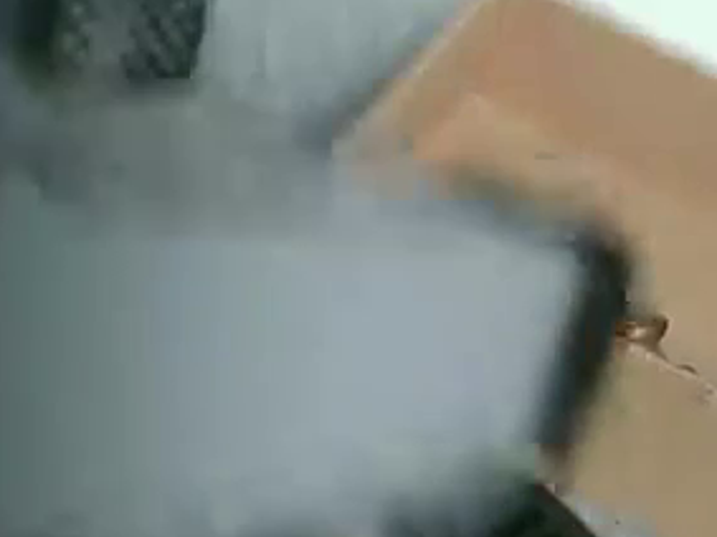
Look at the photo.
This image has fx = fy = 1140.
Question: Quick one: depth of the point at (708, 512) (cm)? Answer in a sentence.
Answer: Measured from the camera, the point at (708, 512) is 26.4 cm away.

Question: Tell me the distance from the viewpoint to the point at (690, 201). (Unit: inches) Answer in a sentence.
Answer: The z-distance from the camera to the point at (690, 201) is 15.3 in.

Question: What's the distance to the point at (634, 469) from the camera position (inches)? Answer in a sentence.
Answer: The camera is separated from the point at (634, 469) by 10.4 in.

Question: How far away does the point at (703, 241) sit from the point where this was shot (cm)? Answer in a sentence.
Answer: From where the picture was taken, the point at (703, 241) is about 37.5 cm away.

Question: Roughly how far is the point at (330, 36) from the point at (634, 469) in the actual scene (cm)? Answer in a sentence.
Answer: As the crow flies, the point at (330, 36) to the point at (634, 469) is 20.3 cm.

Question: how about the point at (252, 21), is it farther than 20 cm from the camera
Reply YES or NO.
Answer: YES.

